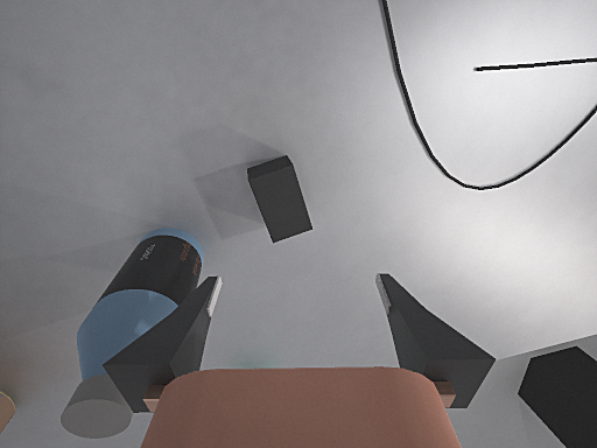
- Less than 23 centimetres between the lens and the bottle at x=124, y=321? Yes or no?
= yes
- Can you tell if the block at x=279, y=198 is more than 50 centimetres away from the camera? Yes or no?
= no
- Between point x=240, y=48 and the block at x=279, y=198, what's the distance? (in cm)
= 11.7
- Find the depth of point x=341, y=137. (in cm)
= 25.0
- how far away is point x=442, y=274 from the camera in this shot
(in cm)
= 34.4
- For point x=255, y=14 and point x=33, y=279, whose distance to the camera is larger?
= point x=33, y=279
